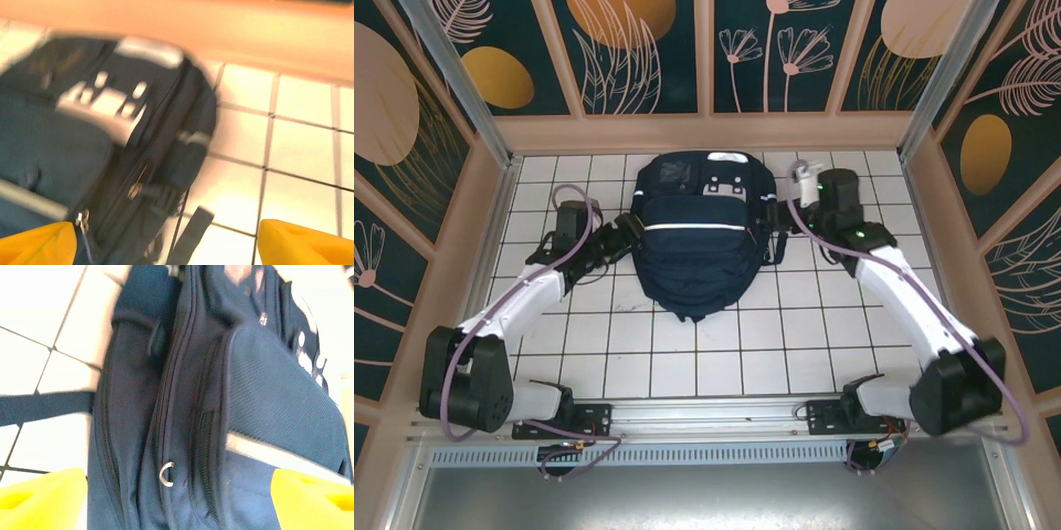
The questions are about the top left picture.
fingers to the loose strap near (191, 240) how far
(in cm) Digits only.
23.2
